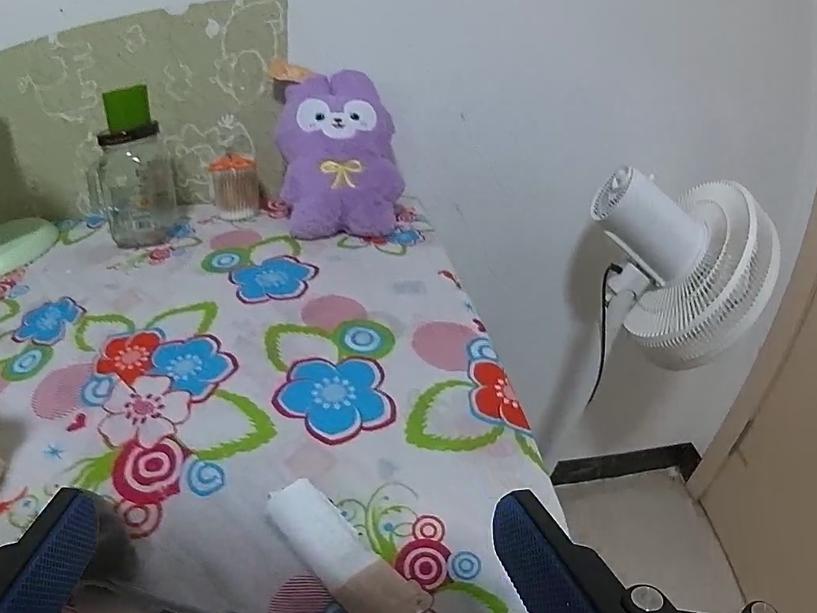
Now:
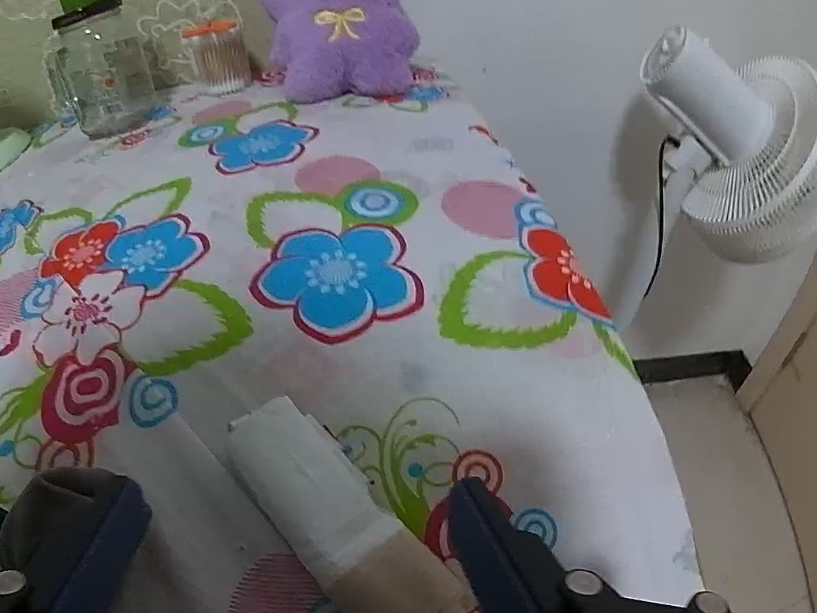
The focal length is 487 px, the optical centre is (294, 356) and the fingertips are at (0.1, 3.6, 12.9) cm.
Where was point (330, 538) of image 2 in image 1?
[335, 564]
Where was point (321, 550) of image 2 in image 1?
[330, 571]
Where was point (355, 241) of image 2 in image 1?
[347, 370]
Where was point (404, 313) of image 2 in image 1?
[381, 425]
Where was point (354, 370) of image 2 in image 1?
[347, 463]
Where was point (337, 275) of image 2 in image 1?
[334, 396]
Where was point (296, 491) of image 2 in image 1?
[314, 536]
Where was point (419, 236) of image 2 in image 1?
[394, 367]
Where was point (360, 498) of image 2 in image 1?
[353, 542]
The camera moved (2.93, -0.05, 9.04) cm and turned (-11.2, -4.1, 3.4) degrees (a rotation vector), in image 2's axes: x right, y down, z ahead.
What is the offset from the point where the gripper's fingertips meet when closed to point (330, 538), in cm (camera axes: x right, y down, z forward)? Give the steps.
Same point in image 1: (335, 564)
Lens distortion: too large to triangulate
Depth by eye ≈ 13.0 cm
Right of the camera ≈ 1.0 cm
Down from the camera ≈ 5.1 cm
Offset = (right, down, depth) - fingertips = (1.0, 5.1, 13.0) - (0.1, 3.6, 12.9) = (0.9, 1.5, 0.1) cm
Would the fingertips close on that exact spot? maybe
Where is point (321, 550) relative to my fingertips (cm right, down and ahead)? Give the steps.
Same point in image 1: (330, 571)
Lens distortion: too large to triangulate
Depth by eye ≈ 12.9 cm
Right of the camera ≈ 0.8 cm
Down from the camera ≈ 5.4 cm
Offset = (right, down, depth) - fingertips = (0.8, 5.4, 12.9) - (0.1, 3.6, 12.9) = (0.7, 1.8, 0.0) cm
Would the fingertips close on that exact spot? maybe
